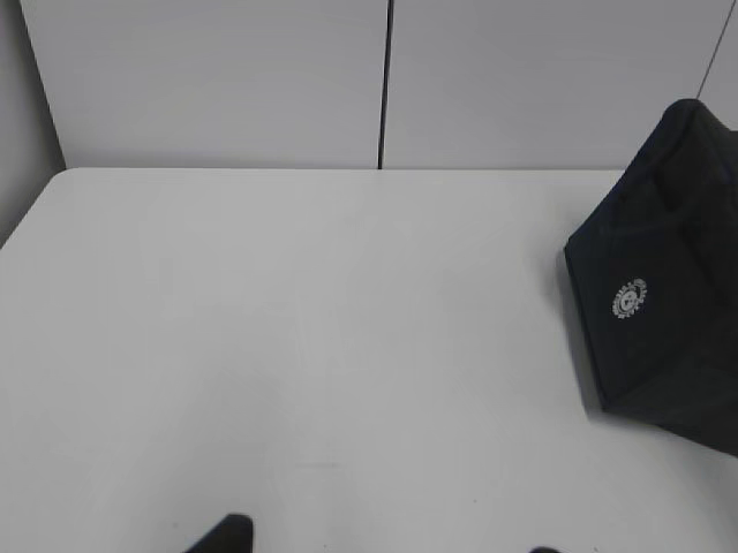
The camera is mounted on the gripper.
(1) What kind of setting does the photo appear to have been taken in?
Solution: The setting is a plain white tabletop bordered by pale, smooth panels.
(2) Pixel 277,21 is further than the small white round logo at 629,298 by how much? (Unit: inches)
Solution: 6.9 in
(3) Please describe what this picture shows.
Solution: The picture shows a mostly empty white surface in front of pale panels, with a black fabric item bearing a small white round logo at the right and the dark tips of what appears to be a gripper at the bottom edge.
